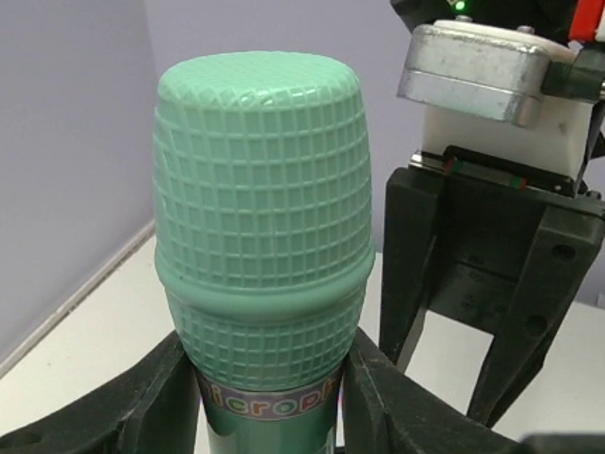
<question>Which is nearer to us in this shot, the mint green microphone at x=262, y=208 or the spot at x=535, y=47? Tell me briefly.</question>
<answer>the mint green microphone at x=262, y=208</answer>
<question>Please report the distance between the lens and the spot at x=560, y=300. Round it. Tell me briefly.</question>
<answer>It's 20cm away.</answer>
<question>For this image, determine the depth of the spot at x=224, y=311. Round it. Tell me briefly.</question>
<answer>10cm, roughly.</answer>
<question>Give me the depth of the spot at x=144, y=442. Round it. Tell me briefly.</question>
<answer>Somewhere near 8cm.</answer>
<question>Could you check if the spot at x=21, y=359 is closer to the camera than 30cm?</question>
<answer>no</answer>
<question>Distance of the spot at x=48, y=375 from the lens? Round it. Tell me briefly.</question>
<answer>Somewhere near 62cm.</answer>
